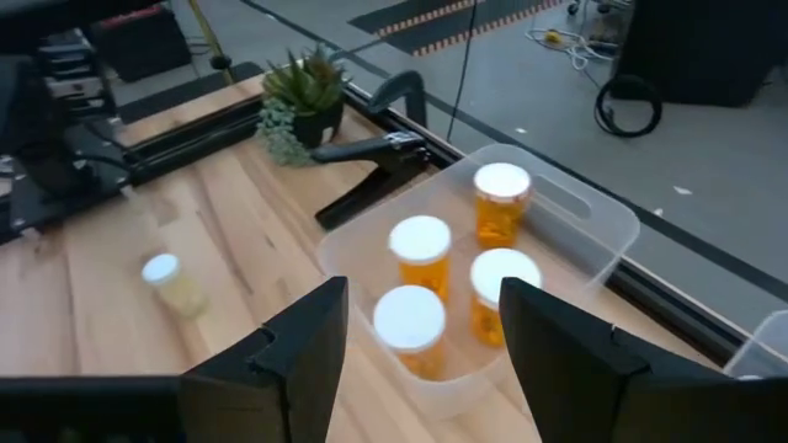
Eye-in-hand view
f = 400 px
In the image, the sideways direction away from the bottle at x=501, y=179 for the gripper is left.
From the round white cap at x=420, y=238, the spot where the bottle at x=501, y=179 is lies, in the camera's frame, 7 centimetres right, 5 centimetres up and 4 centimetres forward.
